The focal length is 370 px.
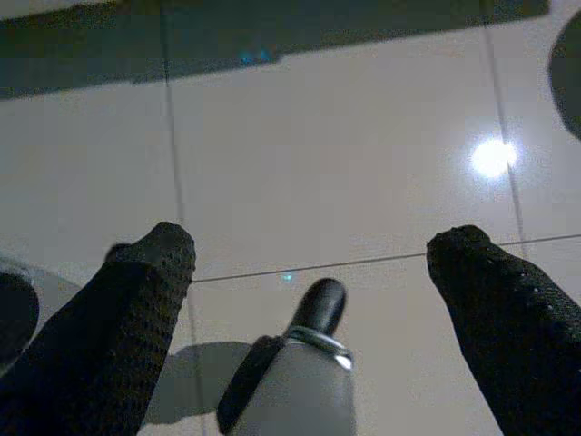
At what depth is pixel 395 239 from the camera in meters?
0.601

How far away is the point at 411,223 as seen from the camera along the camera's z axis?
602 mm

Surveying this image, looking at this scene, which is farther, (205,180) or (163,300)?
(205,180)

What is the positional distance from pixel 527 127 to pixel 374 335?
16.91 inches

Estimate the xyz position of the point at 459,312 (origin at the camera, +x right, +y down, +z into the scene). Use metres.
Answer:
(0.040, 0.024, 0.086)

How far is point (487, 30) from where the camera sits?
24.57 inches

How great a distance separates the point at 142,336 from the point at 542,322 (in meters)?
0.071

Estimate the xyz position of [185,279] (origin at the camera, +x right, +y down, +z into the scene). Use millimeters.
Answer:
(-26, 17, 91)

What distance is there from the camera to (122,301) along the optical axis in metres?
0.064

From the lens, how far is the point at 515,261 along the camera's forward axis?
2.98 inches

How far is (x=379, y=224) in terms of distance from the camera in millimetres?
604

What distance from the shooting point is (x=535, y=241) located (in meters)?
0.594

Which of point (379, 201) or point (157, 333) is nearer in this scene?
point (157, 333)

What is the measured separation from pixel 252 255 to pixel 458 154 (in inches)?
15.18

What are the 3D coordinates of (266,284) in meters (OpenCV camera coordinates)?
(-0.040, 0.121, 0.611)

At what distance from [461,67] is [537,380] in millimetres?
674

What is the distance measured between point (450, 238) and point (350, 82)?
23.10 inches

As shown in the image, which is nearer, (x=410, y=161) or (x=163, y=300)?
(x=163, y=300)

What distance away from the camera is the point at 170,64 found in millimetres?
661

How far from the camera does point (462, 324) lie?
0.084 meters

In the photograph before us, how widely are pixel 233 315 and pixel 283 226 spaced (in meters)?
0.170
